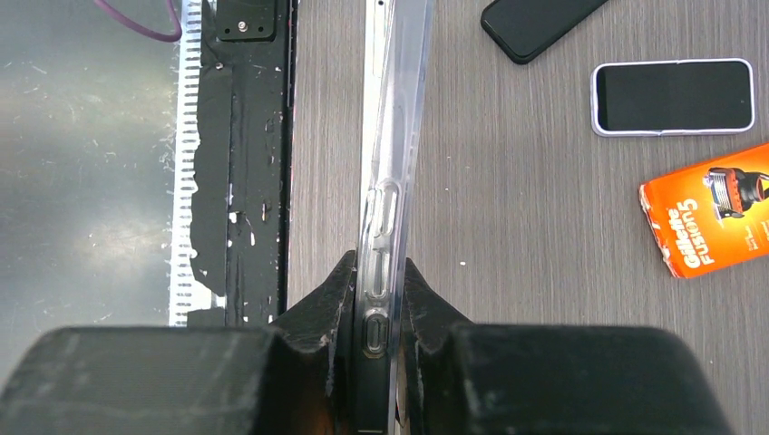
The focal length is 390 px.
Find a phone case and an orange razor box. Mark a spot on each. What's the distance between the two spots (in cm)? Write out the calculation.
Phone case: pixel (637, 133), depth ≈ 39.7 cm
Orange razor box: pixel (705, 201), depth ≈ 37.6 cm
Difference across the image ≈ 8.9 cm
Depth difference = 39.7 - 37.6 = 2.1 cm
Total distance = √(difference across the image² + depth difference²) = √(8.9² + 2.1²) = 9.1 cm
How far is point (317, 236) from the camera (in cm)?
43.4
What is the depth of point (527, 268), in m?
0.410
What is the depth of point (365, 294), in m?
0.092
